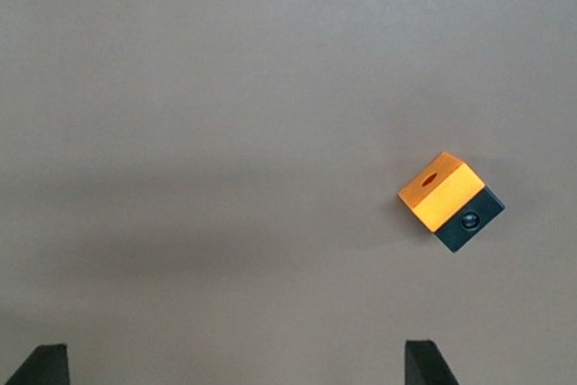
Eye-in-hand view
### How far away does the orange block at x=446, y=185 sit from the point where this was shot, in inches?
About 22.7 inches.

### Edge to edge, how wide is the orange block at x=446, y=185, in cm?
About 7.3 centimetres.

